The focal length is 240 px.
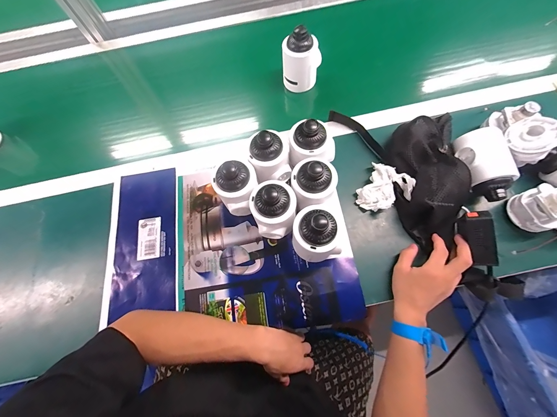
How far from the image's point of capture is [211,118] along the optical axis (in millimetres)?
716

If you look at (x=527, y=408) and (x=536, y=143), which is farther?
(x=527, y=408)

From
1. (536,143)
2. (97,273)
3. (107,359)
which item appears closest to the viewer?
(107,359)

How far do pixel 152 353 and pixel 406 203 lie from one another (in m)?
0.468

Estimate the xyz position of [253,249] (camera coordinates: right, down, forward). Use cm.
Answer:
(-4.7, 7.8, 45.0)

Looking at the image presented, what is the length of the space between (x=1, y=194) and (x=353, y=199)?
75.5 cm

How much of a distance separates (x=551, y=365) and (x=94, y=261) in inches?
56.84

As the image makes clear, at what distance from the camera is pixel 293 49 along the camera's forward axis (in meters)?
0.504

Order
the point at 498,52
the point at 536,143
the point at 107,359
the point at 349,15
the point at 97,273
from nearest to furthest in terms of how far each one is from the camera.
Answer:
the point at 107,359
the point at 536,143
the point at 97,273
the point at 498,52
the point at 349,15

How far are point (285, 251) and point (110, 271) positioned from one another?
0.333 m

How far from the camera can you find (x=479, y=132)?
1.349 feet

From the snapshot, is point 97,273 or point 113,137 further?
point 113,137

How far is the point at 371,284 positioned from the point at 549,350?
0.985 m

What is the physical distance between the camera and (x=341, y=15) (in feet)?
2.156

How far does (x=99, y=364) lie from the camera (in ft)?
0.934

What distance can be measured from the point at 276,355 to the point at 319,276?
14.2 centimetres

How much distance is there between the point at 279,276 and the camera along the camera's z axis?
1.406 feet

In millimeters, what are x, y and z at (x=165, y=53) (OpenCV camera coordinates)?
(-327, -448, 689)

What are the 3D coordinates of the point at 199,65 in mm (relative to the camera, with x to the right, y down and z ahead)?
(-214, -389, 648)

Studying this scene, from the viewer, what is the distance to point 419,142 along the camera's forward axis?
0.426 metres

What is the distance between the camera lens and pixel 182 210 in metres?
0.487

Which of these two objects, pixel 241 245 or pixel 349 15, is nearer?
pixel 241 245

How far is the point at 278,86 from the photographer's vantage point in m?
0.663
